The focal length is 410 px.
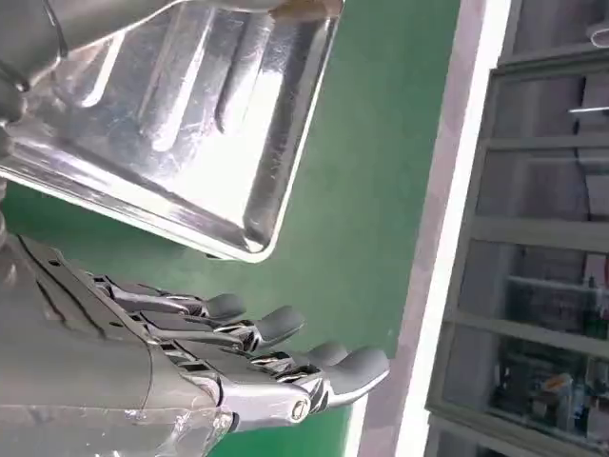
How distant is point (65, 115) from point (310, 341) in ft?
1.18

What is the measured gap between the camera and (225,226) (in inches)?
9.79

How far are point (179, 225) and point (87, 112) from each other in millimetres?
70

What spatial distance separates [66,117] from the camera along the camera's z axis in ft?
0.59

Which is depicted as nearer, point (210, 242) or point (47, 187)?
point (47, 187)

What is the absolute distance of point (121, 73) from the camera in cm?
19.8

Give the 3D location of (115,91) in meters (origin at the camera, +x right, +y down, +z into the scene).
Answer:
(-0.092, -0.067, 0.196)

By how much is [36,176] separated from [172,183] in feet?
0.22

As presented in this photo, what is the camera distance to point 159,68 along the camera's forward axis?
213 millimetres

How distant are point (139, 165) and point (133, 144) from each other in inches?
0.42

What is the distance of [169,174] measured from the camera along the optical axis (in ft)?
0.72

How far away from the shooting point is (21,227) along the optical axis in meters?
0.23

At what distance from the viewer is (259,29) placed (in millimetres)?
263

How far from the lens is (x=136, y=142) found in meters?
0.20

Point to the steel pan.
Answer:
(186, 144)

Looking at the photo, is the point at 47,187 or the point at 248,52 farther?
the point at 248,52

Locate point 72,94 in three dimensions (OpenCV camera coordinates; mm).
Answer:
(-105, -61, 181)
